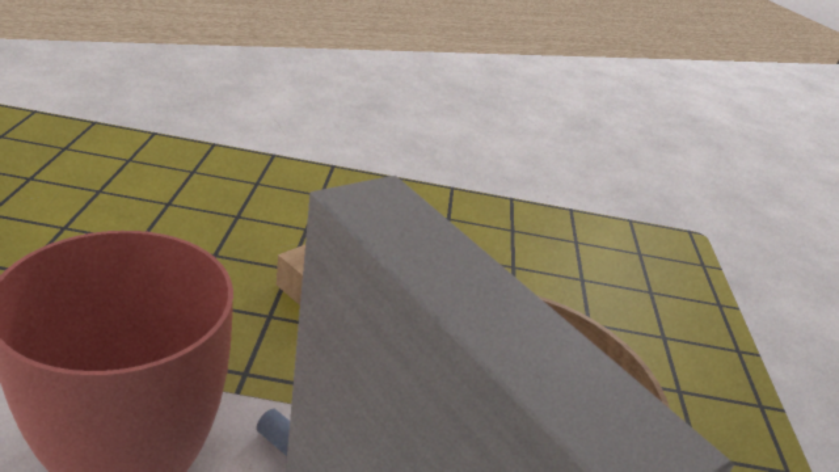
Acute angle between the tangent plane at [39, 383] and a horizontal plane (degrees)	90
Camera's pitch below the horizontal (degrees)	33
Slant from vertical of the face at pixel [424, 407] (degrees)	0
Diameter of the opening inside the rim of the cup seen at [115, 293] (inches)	4
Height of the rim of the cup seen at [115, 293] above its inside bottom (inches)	4
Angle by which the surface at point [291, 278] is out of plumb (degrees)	0
